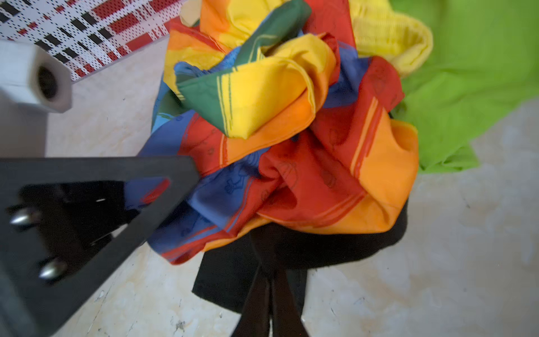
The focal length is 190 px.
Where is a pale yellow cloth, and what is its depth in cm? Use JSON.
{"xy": [390, 35], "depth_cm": 12.5}
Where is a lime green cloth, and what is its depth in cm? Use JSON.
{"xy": [478, 75], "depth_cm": 12.0}
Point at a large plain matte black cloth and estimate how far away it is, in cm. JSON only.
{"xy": [236, 268], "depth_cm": 19.5}
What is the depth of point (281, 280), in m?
0.078
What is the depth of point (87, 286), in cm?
7.6
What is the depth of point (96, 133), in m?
0.368
